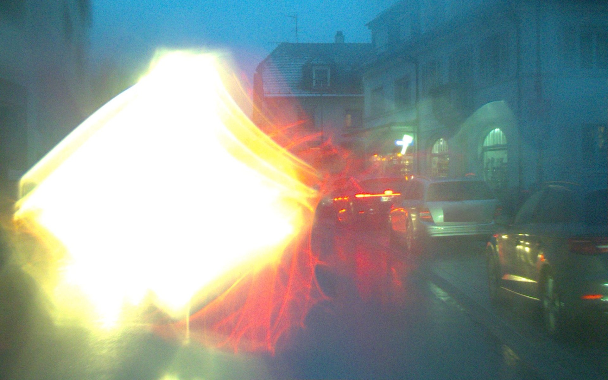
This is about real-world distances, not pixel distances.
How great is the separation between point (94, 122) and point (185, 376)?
188 ft

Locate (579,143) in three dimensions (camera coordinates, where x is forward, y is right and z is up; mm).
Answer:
(37137, 9490, 1443)

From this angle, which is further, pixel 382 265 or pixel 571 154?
pixel 571 154

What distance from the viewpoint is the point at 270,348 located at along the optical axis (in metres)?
9.46

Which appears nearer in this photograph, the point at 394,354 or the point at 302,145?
the point at 394,354

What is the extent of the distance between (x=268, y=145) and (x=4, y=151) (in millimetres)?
41347

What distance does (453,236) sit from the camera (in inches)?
776

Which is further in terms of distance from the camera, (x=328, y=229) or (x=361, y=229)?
(x=328, y=229)

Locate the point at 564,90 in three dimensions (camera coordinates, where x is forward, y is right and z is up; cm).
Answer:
(3717, 899, 327)

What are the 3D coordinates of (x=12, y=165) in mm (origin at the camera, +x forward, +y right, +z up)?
(28973, -7741, 539)

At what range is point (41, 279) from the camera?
31.5 m

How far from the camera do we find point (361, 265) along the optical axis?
28795mm

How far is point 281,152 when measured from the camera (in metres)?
69.7

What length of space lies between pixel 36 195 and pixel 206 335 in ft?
71.9

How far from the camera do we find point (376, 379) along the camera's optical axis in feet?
26.6

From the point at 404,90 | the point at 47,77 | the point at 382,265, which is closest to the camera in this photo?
the point at 382,265

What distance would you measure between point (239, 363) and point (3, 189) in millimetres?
21351

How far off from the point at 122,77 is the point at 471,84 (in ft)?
93.0

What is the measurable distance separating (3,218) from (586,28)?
20.5 meters

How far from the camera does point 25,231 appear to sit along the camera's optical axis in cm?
2867

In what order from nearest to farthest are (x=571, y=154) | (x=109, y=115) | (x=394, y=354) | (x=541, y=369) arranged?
(x=541, y=369)
(x=394, y=354)
(x=571, y=154)
(x=109, y=115)

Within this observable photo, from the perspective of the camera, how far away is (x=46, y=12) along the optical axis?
31.2 meters

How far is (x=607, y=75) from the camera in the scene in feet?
123
